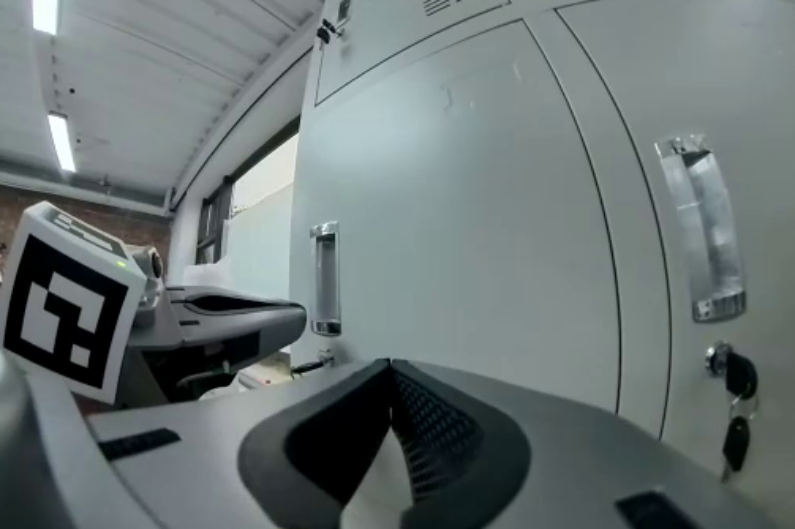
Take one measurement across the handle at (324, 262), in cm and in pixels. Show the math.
Actual size ≈ 11.1 cm
Endpoints: (324, 223), (326, 335)
Size in the image = √((326 − 324)² + (335 − 223)²) = 112 px
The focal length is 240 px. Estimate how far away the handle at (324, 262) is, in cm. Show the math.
Depth = focal length × actual size / size in the image = 240 × 11.1 / 112 = 23.8 cm
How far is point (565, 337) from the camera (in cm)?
11.7
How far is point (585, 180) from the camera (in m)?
0.119
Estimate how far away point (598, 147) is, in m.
0.115
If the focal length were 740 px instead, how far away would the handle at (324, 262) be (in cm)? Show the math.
Depth = focal length × actual size / size in the image = 740 × 11.1 / 112 = 73.3 cm
